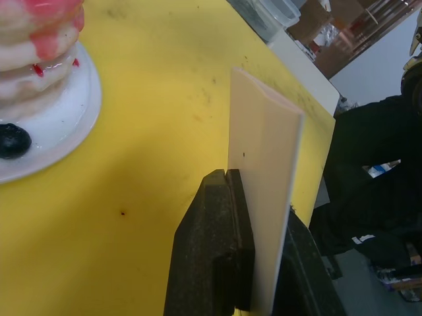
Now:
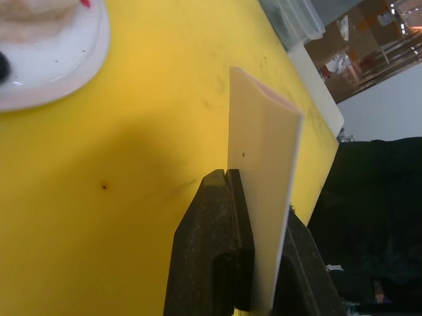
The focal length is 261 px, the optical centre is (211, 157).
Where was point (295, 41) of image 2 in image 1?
[274, 29]
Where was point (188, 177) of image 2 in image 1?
[192, 188]
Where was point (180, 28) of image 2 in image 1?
[160, 54]
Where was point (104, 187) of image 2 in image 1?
[122, 213]
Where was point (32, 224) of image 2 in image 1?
[73, 256]
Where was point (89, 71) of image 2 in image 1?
[90, 120]
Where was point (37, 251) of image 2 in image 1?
[81, 276]
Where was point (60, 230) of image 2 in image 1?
[95, 256]
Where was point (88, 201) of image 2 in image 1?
[112, 228]
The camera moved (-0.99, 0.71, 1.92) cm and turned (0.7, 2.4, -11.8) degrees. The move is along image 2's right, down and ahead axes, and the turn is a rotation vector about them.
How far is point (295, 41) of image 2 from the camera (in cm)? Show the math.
Same point in image 1: (274, 29)
Lens distortion: small
With the camera's turn undone = (274, 29) rotated by (-0.7, -2.4, 11.8) degrees = (286, 48)
Disparity in x = 286 - 295 = -9 px, too small to triangulate
Depth ≈ 40.0 cm
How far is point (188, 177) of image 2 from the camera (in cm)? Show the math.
Same point in image 1: (192, 188)
Lens distortion: small
With the camera's turn undone = (192, 188) rotated by (-0.7, -2.4, 11.8) degrees = (175, 186)
Disparity in x = 175 - 188 = -13 px
Pixels from centre = 175 - 211 = -36 px
Depth = (focal length × move right - pixels from centre × move ahead) / disparity = (261 × (-0.99) - (-36) × 1.92) / (-13) = (-258.39 - (-69.12)) / (-13) = -189.27 / (-13) = 14.6 cm
